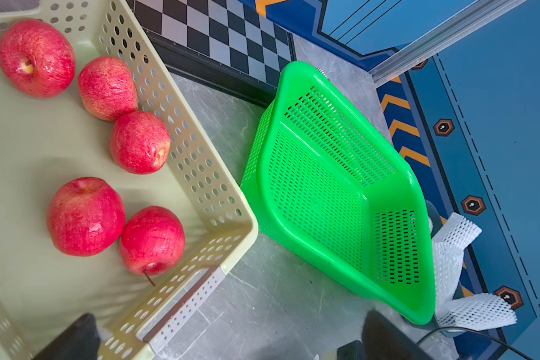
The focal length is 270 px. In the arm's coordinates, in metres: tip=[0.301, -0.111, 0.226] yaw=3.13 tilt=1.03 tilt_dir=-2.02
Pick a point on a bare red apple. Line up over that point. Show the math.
Bare red apple: pixel (36, 57)
Going straight down, the gripper lands at: (102, 312)
Gap right in the picture ≈ -0.099 m
Gap up in the picture ≈ 0.191 m
Picture right, in the arm's axes = (cos(yaw), sin(yaw)) = (cos(3.13), sin(3.13)) = (-1.000, 0.012)
Picture up, in the arm's axes = (-sin(yaw), cos(yaw)) = (-0.012, -1.000)
Move = gap right × picture right + gap up × picture up = -0.099 × (-1.000, 0.012) + 0.191 × (-0.012, -1.000) = (0.097, -0.192) m
New position = tip + move = (0.301, -0.111) + (0.097, -0.192) = (0.398, -0.303) m
Distance to move = √(0.097² + (-0.192)²) = 0.215 m
Lined up before the move (within 0.02 m)? 0.215 ≥ 0.02, so no
